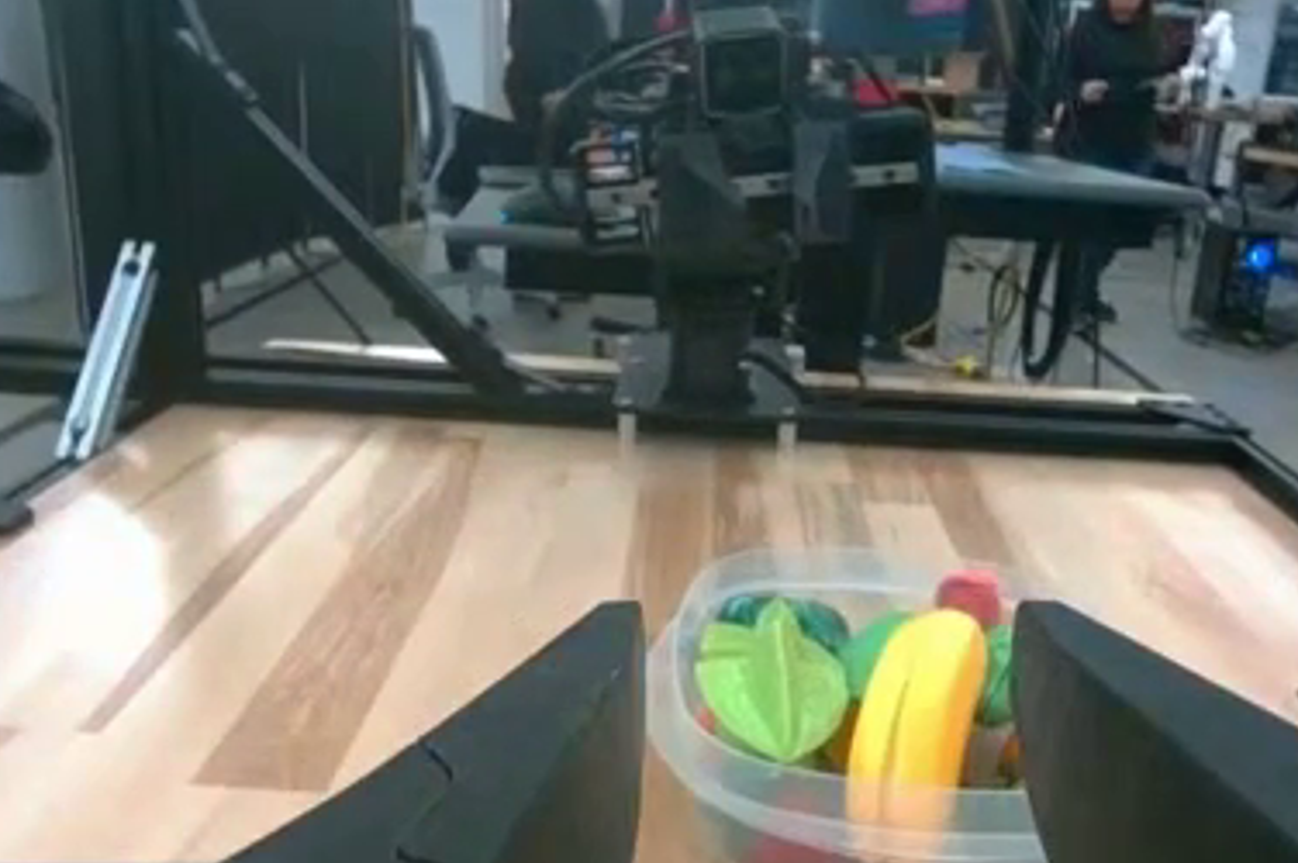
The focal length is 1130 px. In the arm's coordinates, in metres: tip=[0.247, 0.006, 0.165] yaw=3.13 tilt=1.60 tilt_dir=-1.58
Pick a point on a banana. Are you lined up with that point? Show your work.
Banana: at (923, 688)
Where the gripper would land if lowered straight down: below the image
Offset right in the image ≈ 0.063 m
Offset up in the image ≈ 0.203 m
Image right, in the arm's axes = (cos(yaw), sin(yaw)) = (cos(3.13), sin(3.13)) = (-1.000, 0.012)
Image up, in the arm's axes = (-sin(yaw), cos(yaw)) = (-0.012, -1.000)
Move = offset right * image right + offset up * image up = 0.063 * (-1.000, 0.012) + 0.203 * (-0.012, -1.000) = (-0.065, -0.202) m
Target = tip + move = (0.247, 0.006) + (-0.065, -0.202) = (0.182, -0.196) m
Length of the move = sqrt((-0.065)^2 + (-0.202)^2) = 0.212 m
Lined up (within 0.02 m)? 0.212 >= 0.02, so no
